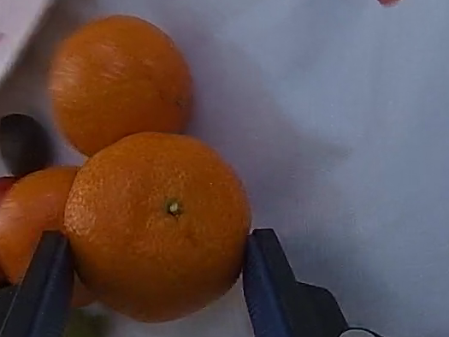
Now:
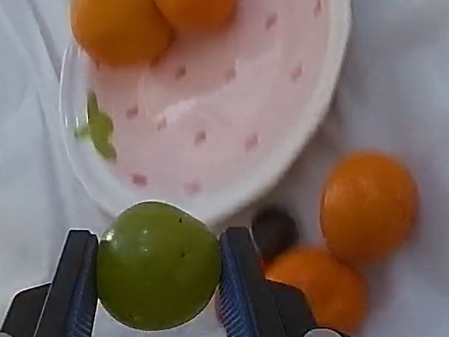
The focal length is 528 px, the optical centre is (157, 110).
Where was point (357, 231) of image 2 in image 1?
[97, 121]
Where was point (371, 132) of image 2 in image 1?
out of view
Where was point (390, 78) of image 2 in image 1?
out of view
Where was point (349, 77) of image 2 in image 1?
out of view
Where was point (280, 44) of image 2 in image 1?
out of view
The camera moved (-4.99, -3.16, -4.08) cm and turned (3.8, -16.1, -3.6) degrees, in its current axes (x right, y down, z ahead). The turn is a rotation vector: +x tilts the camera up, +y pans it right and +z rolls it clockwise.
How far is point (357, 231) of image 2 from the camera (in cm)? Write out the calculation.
Same point in image 1: (97, 121)
Lens distortion: too large to triangulate
Depth by eye ≈ 18.0 cm
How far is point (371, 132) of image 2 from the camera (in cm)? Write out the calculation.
Same point in image 1: out of view, so can't triangulate
Depth by eye ≈ 21.1 cm
